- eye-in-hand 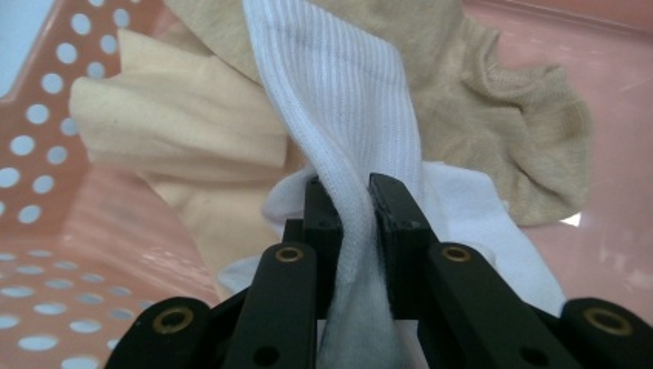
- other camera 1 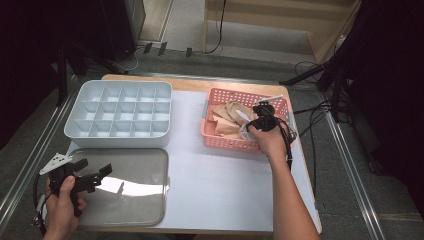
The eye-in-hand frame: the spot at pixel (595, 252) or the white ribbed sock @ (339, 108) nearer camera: white ribbed sock @ (339, 108)
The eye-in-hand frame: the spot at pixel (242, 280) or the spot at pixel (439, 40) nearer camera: spot at pixel (242, 280)
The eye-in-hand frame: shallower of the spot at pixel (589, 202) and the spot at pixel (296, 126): spot at pixel (296, 126)
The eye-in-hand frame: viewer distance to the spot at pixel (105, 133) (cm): 12.5
